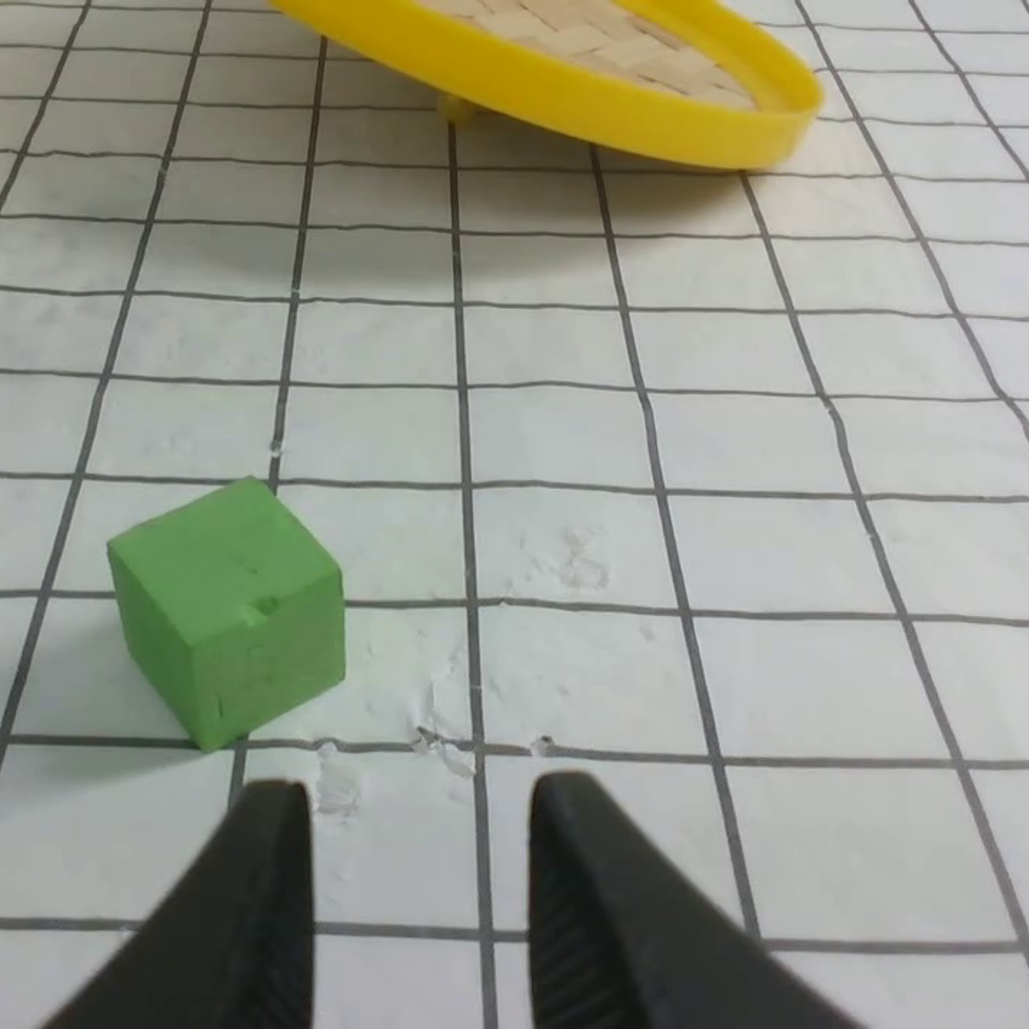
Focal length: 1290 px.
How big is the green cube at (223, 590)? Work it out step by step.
Real size ≈ 4.5 cm
Opposite edges: (177, 508), (290, 710)
Size in the image = √((290 − 177)² + (710 − 508)²) = 231 px
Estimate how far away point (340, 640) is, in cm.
25.1
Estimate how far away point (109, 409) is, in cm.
32.3
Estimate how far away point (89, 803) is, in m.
0.239
